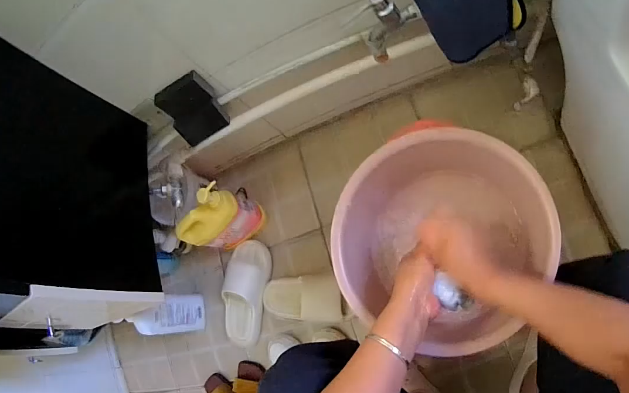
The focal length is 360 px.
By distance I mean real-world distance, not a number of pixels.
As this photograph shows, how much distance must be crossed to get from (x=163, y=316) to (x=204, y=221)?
267mm

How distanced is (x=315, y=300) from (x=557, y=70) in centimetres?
75.1

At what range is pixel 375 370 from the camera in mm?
332

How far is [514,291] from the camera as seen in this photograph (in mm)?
330

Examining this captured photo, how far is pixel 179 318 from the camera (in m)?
0.81

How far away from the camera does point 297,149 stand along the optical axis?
918mm

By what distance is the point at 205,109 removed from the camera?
67.0cm

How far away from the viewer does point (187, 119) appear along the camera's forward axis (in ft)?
2.22

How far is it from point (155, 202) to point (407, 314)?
27.98 inches

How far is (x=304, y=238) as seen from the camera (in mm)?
845

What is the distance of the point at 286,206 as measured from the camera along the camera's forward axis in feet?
2.90

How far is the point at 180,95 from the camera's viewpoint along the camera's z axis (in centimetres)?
65.0

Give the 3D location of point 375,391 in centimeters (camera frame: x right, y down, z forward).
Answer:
(5.2, 19.6, 32.1)

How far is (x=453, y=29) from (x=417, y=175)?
259 mm

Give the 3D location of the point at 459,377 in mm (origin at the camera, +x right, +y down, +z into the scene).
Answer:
(285, 385, 643)

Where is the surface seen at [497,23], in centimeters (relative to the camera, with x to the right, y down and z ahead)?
(24.4, -24.9, 41.7)

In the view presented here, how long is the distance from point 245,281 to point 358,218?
40.4 cm
